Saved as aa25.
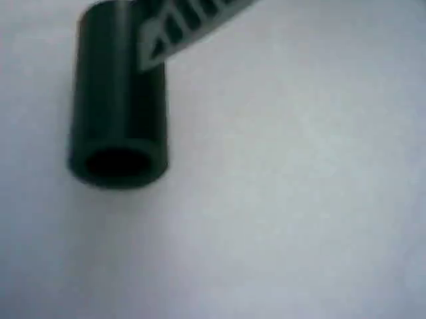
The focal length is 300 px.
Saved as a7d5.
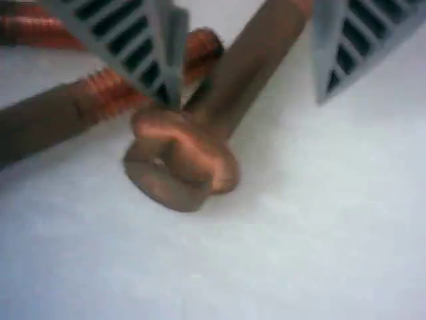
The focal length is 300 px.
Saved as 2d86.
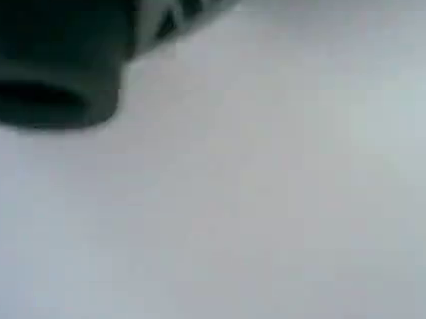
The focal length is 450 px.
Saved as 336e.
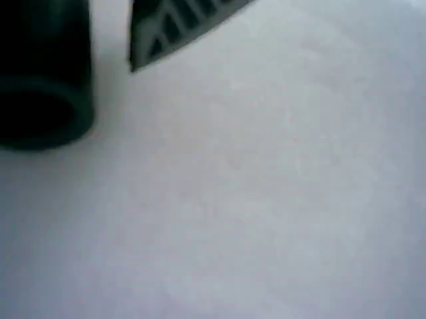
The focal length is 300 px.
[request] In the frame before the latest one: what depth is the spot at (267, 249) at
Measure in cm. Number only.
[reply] 16.5
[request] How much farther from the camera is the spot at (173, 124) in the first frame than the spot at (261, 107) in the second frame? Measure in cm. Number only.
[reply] 2.9
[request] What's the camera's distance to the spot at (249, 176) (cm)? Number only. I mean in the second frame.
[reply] 14.5
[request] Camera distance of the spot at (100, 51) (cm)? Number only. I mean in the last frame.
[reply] 12.2
